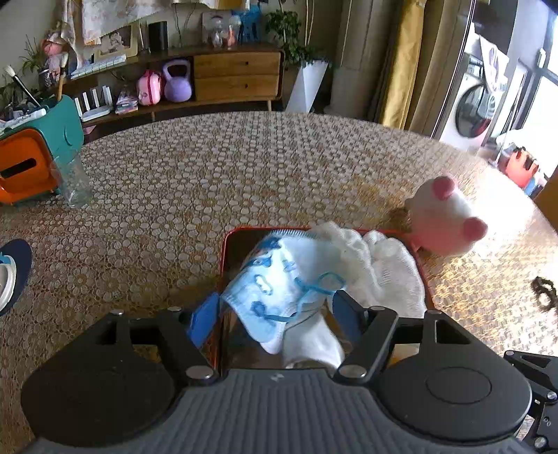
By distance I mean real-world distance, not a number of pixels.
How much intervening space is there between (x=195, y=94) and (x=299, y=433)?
1.604 metres

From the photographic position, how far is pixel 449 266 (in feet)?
0.976

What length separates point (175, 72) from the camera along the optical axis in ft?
4.059

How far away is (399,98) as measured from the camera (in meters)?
1.306

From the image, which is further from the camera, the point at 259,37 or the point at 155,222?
the point at 259,37

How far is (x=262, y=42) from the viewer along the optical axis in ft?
4.479

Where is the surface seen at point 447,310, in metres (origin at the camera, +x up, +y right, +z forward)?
(-0.093, 0.205, 0.253)

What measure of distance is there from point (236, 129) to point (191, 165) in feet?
0.467

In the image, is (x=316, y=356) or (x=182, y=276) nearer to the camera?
(x=316, y=356)

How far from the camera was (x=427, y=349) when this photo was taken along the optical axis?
0.203 ft

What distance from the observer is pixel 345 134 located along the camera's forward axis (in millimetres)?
506

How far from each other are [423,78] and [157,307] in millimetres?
1699

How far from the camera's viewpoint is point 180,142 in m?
0.442

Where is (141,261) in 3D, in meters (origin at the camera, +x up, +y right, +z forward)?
(-0.033, -0.154, 0.269)

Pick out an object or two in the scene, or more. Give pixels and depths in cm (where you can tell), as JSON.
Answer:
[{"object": "crumpled white knitted cloth", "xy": [387, 272], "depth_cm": 17.7}, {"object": "white sock", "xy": [310, 346], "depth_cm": 14.6}, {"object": "orange-and-teal box", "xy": [31, 157]}, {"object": "blue-printed face mask", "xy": [276, 279]}, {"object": "round table", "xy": [244, 168], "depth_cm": 39.8}, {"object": "clear glass", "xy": [75, 182]}]

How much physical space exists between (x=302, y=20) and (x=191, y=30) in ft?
2.337

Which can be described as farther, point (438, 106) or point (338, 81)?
point (338, 81)

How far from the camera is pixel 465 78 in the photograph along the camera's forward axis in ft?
3.705
